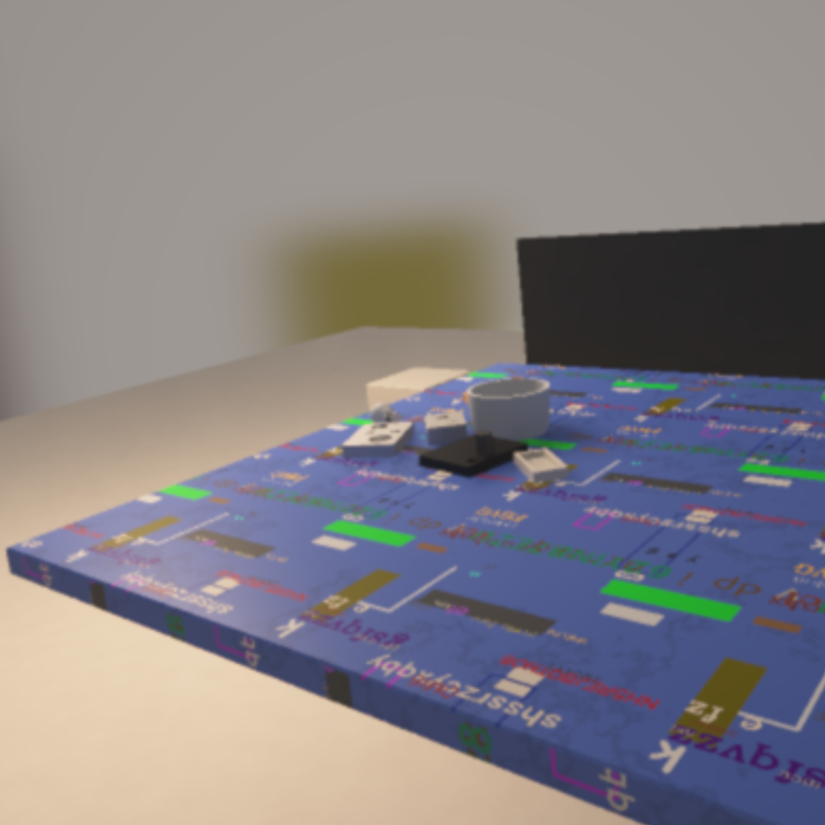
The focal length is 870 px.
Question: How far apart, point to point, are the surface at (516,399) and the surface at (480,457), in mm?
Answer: 110 mm

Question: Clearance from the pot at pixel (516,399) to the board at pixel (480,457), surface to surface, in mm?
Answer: 14 mm

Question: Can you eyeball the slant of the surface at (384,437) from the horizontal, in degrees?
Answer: 2 degrees

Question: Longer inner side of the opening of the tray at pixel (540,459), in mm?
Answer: 65 mm

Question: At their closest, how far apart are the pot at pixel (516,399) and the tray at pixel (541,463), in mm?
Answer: 81 mm

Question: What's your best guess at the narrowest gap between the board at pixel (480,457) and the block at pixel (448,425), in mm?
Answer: 20 mm

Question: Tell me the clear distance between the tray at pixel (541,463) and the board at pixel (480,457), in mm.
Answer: 9 mm

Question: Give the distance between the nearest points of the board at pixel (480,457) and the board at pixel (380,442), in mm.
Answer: 55 mm

